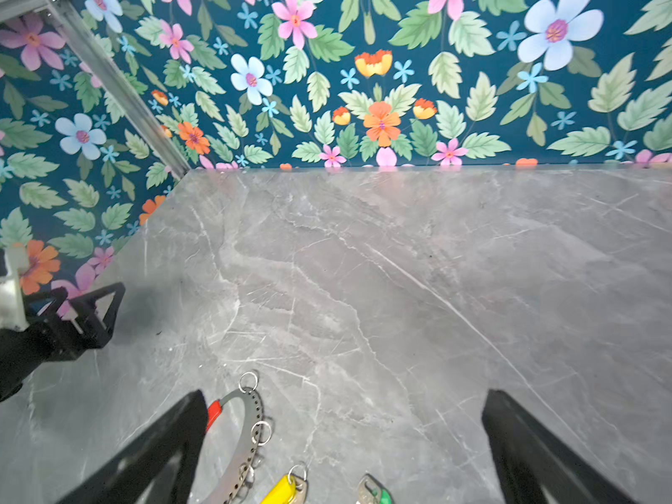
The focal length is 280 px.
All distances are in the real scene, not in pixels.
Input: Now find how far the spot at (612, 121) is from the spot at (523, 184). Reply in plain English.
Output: As the crow flies, the spot at (523, 184) to the spot at (612, 121) is 142 mm.
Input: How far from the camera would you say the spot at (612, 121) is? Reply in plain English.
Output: From the viewpoint of this photo, the spot at (612, 121) is 404 mm away.
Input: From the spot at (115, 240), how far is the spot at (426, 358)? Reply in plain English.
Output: The spot at (115, 240) and the spot at (426, 358) sit about 761 mm from each other.
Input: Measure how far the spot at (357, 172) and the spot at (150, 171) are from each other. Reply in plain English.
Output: In the real scene, the spot at (357, 172) and the spot at (150, 171) are separated by 576 mm, point to point.
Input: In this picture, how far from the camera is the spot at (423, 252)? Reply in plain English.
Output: The spot at (423, 252) appears at a camera distance of 423 mm.
